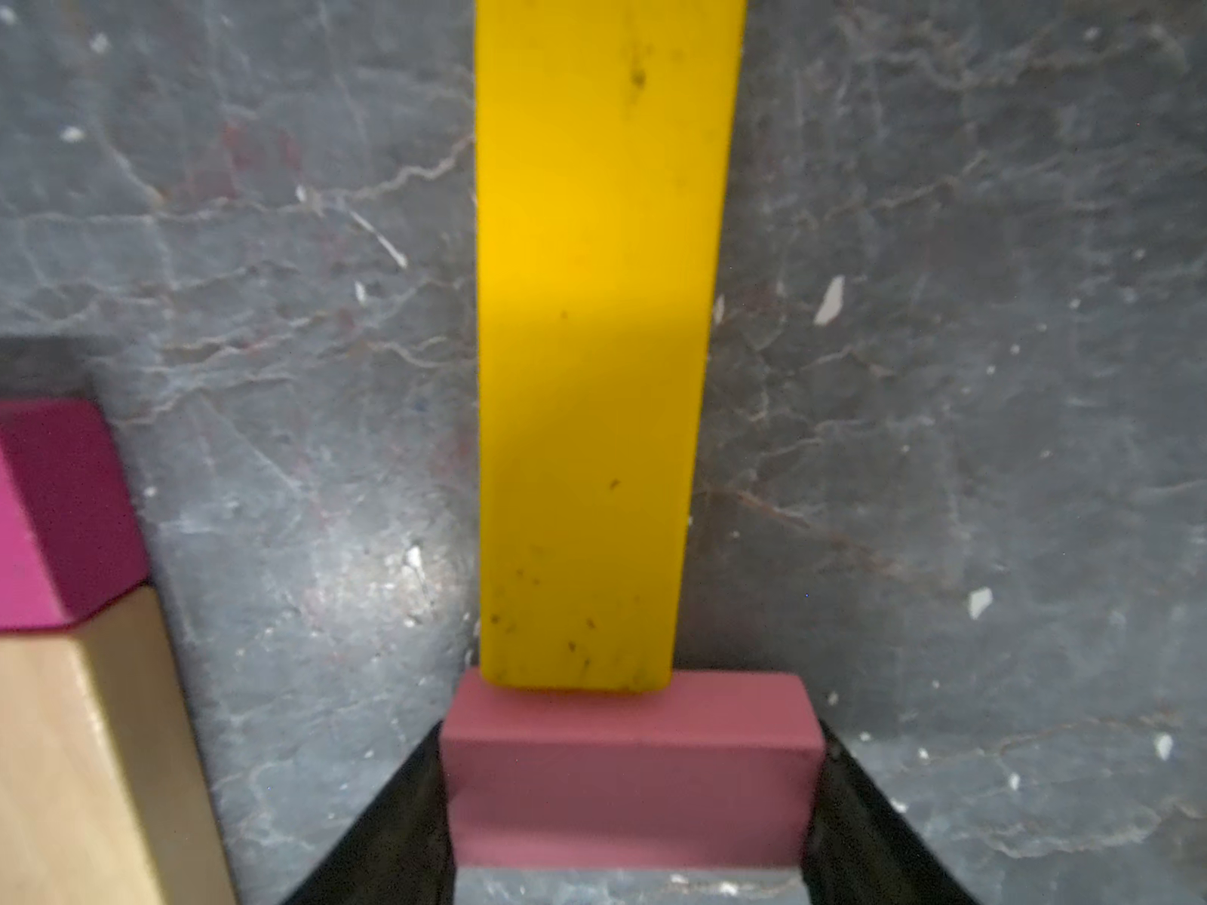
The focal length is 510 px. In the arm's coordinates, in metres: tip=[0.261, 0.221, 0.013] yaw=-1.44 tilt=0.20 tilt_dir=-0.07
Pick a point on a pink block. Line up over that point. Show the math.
Pink block: at (631, 783)
Spot straight below the gripper: (645, 742)
Gap right in the picture ≈ -0.002 m
Gap up in the picture ≈ 0.006 m (measured parallel to the ground, though from here the point appears below the landing spot)
Picture right, in the arm's axes = (cos(yaw), sin(yaw)) = (cos(-1.44), sin(-1.44)) = (0.130, -0.991)
Picture up, in the arm's axes = (-sin(yaw), cos(yaw)) = (0.991, 0.130)
Move = gap right × picture right + gap up × picture up = -0.002 × (0.130, -0.991) + 0.006 × (0.991, 0.130) = (0.006, 0.003) m
Target = tip + move = (0.261, 0.221) + (0.006, 0.003) = (0.267, 0.224) m
Distance to move = √(0.006² + 0.003²) = 0.007 m
Lined up before moving (within 0.02 m)? 0.007 < 0.02, so yes
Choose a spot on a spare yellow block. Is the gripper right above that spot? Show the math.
Spare yellow block: at (591, 351)
Spot straight below the gripper: (645, 742)
Gap right in the picture ≈ -0.008 m
Gap up in the picture ≈ 0.069 m
Picture right, in the arm's axes = (cos(yaw), sin(yaw)) = (cos(-1.44), sin(-1.44)) = (0.130, -0.991)
Picture up, in the arm's axes = (-sin(yaw), cos(yaw)) = (0.991, 0.130)
Move = gap right × picture right + gap up × picture up = -0.008 × (0.130, -0.991) + 0.069 × (0.991, 0.130) = (0.067, 0.017) m
Target = tip + move = (0.261, 0.221) + (0.067, 0.017) = (0.328, 0.238) m
Distance to move = √(0.067² + 0.017²) = 0.069 m
Lined up (within 0.02 m)? 0.069 ≥ 0.02, so no
